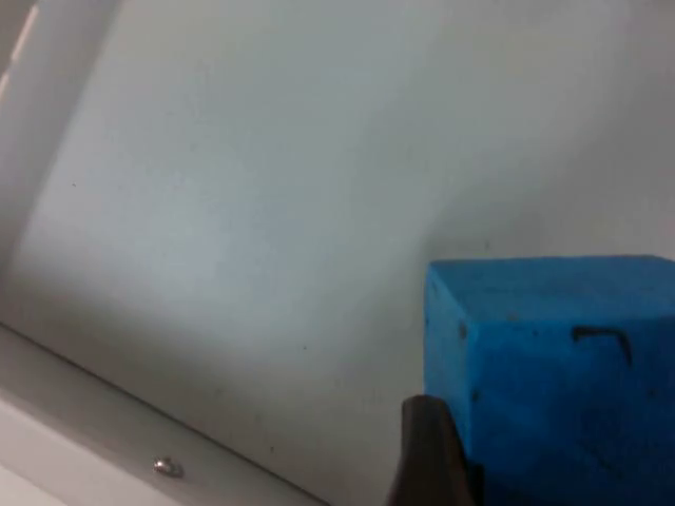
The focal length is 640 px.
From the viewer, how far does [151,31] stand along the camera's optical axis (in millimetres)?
199

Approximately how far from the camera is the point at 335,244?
0.595 ft

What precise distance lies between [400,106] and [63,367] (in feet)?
0.398

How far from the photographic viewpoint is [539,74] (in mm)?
176

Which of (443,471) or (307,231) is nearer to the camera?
(443,471)

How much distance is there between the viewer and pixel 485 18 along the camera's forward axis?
0.180m

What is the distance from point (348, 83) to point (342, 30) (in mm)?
16

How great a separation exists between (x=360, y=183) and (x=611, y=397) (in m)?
0.104

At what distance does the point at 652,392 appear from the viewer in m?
0.092

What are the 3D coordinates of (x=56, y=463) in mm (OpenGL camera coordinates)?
(-54, -37, -125)

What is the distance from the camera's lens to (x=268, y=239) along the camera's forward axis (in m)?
0.185

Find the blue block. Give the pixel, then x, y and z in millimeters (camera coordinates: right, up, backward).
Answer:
[560,369], at (32, -14, -93)

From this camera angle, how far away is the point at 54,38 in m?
0.207

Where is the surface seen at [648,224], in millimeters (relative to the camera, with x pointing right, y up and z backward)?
(80, 12, -168)

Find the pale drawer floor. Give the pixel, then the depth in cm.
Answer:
(264, 211), 18.6 cm

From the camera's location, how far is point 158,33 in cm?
19.8

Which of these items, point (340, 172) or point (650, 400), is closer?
point (650, 400)

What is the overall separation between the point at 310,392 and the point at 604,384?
0.099 metres
